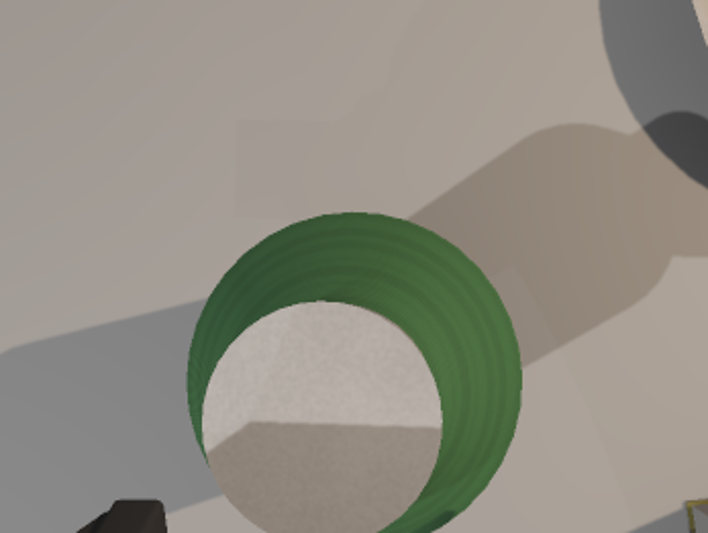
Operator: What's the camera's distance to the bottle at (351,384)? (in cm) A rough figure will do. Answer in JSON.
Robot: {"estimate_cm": 7}
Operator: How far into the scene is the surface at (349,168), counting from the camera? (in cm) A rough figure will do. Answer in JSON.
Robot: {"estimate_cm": 22}
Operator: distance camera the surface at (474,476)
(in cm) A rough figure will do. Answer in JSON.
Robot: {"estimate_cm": 10}
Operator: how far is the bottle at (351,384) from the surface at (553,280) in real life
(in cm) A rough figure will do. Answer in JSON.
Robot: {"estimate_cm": 16}
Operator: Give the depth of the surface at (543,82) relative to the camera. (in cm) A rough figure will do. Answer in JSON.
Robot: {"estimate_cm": 22}
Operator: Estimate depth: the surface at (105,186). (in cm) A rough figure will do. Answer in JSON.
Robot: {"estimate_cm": 23}
